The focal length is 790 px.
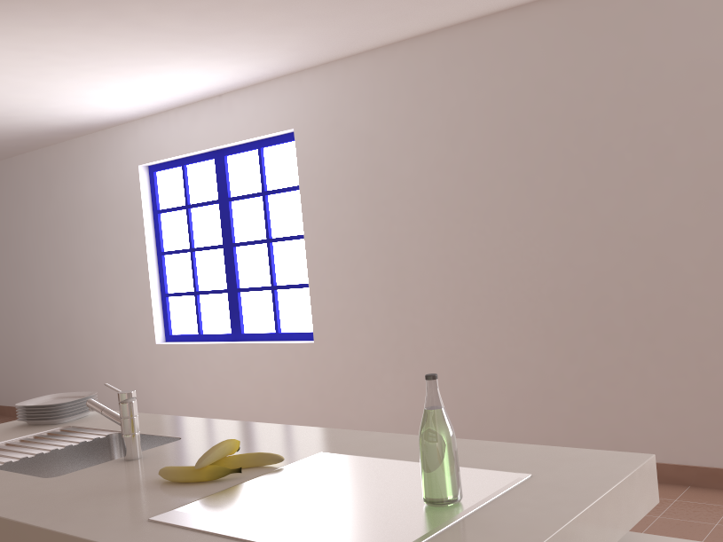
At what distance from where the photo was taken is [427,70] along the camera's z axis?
455 cm

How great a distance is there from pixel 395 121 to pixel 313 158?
2.27 feet

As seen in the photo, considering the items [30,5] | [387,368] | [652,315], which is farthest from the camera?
[387,368]

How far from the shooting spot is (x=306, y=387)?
534 centimetres

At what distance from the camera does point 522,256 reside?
4250mm

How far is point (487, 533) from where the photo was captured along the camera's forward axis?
1.25 m

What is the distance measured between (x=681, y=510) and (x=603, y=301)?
106cm

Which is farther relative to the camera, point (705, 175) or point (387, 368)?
point (387, 368)

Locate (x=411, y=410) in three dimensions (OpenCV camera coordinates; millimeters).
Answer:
(304, 850, 4799)

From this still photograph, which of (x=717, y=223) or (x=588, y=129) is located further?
(x=588, y=129)

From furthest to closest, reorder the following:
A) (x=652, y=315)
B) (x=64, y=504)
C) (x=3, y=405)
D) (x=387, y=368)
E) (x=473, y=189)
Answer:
1. (x=3, y=405)
2. (x=387, y=368)
3. (x=473, y=189)
4. (x=652, y=315)
5. (x=64, y=504)

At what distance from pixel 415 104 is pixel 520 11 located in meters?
0.80

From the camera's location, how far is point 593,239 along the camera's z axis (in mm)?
3992

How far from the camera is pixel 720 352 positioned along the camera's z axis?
143 inches

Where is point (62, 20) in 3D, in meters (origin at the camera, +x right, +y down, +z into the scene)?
(-1.42, -1.19, 3.75)

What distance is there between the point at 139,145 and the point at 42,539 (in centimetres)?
513

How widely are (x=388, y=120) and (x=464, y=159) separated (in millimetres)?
594

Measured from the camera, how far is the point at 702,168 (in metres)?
3.64

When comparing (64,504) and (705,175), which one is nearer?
(64,504)

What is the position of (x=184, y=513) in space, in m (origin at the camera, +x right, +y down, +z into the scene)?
(-0.33, 0.46, 1.50)

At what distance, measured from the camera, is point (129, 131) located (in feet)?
20.9

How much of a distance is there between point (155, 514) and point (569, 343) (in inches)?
118

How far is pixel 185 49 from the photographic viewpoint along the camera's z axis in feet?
14.5
